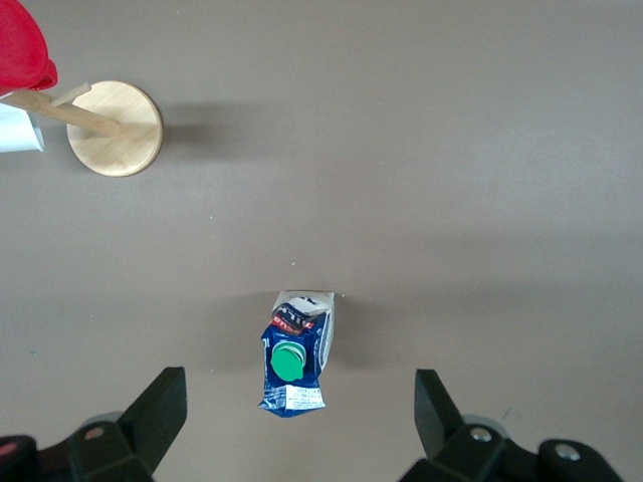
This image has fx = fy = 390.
Along the tool axis, the milk at (293, 353) sits beyond the tool tip by 19 centimetres.
The lateral move that lines the hand up with the milk at (293, 353) is 2 centimetres left.
